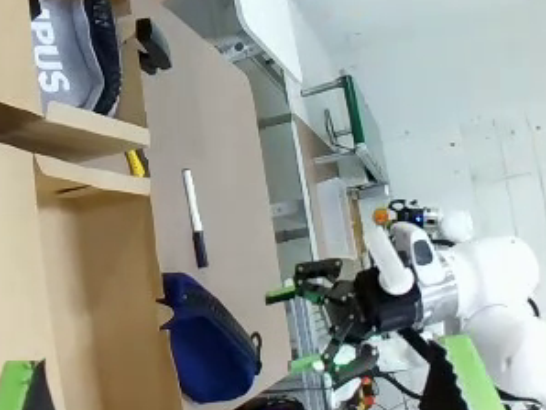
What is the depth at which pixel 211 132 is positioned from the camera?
1.04 m

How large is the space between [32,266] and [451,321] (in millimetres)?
582

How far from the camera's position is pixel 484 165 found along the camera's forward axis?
3.43m

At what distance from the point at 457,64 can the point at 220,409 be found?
3059mm

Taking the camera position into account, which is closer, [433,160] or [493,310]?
[493,310]

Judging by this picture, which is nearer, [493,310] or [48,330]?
[48,330]

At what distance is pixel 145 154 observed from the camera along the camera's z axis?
30.84 inches

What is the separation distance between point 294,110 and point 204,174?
1.33 m

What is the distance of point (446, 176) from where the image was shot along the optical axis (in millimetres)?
3490

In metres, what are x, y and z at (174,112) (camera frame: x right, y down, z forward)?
(-0.135, -0.128, 0.907)

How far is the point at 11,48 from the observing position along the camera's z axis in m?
0.40

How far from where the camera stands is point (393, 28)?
3.57 meters

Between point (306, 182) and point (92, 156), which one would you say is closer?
point (92, 156)

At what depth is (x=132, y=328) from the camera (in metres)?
0.60

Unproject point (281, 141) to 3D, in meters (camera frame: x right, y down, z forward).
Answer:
(0.032, -0.232, 2.444)

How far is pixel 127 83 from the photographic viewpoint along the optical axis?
61.8 centimetres

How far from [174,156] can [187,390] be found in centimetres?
30.8

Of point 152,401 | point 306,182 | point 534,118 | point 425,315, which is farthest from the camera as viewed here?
point 534,118

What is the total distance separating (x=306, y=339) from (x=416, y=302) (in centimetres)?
160.4

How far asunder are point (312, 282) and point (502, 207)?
280.7 centimetres

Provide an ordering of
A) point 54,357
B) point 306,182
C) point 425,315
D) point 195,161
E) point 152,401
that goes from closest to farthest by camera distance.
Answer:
point 54,357
point 152,401
point 425,315
point 195,161
point 306,182

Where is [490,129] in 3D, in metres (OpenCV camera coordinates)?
(1.175, -0.403, 3.447)

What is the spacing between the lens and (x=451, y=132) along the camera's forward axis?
11.525 ft
